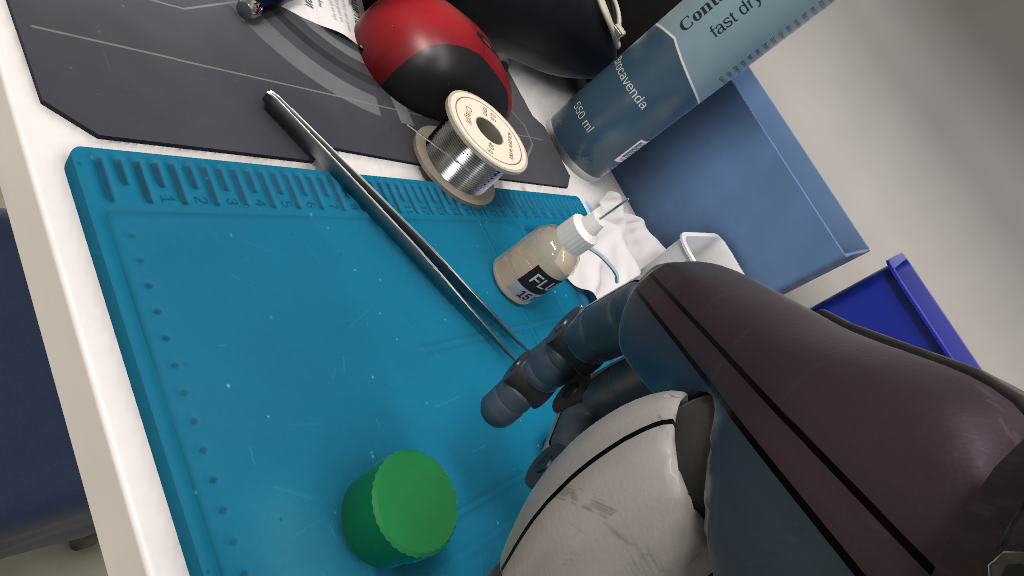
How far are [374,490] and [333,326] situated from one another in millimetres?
62

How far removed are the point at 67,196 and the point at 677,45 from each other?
324 mm

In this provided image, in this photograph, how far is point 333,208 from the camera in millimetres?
226

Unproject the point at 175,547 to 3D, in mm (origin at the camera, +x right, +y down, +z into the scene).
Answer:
(-79, 61, 139)

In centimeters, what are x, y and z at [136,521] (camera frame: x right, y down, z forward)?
(-8.7, 5.4, 13.6)

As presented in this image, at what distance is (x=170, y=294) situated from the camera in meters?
0.165

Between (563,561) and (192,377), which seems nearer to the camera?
(563,561)

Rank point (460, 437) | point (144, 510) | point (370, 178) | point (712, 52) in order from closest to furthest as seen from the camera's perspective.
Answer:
point (144, 510) → point (460, 437) → point (370, 178) → point (712, 52)

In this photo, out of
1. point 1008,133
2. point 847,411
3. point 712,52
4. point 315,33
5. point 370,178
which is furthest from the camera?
point 1008,133

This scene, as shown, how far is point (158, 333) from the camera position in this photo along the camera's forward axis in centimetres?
15.7

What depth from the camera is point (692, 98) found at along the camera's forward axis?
14.97 inches

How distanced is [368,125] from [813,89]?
23.06 inches

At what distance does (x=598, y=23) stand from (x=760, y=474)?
1.454 feet

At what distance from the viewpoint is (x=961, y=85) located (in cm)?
59.0

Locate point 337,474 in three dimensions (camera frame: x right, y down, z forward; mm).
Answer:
(-51, 55, 173)

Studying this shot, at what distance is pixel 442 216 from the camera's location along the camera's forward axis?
274 millimetres

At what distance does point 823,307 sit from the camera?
41.2 cm

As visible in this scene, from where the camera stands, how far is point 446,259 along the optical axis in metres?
0.261

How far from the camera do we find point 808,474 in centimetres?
5.7

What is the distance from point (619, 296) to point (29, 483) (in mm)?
521

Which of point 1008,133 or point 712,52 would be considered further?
point 1008,133

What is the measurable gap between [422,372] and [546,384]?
7.3 centimetres
